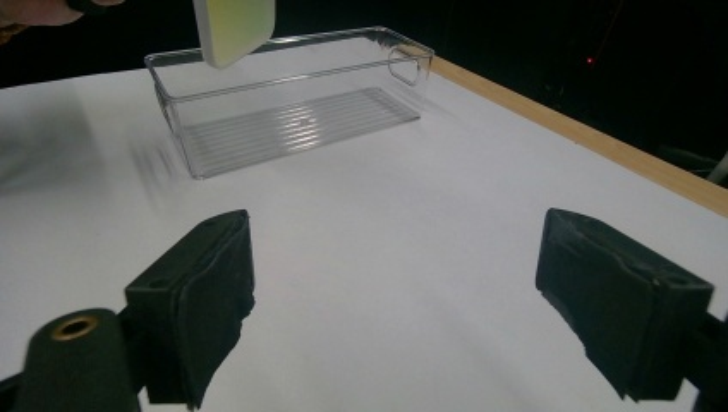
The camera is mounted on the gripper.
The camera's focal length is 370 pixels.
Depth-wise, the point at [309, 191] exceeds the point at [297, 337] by 10cm.
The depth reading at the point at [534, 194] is 33cm.
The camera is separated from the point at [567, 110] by 184cm.
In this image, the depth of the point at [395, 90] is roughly 41cm.
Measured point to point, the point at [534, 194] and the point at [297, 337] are 24cm apart.
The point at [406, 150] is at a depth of 37cm.
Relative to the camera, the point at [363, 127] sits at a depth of 40cm.
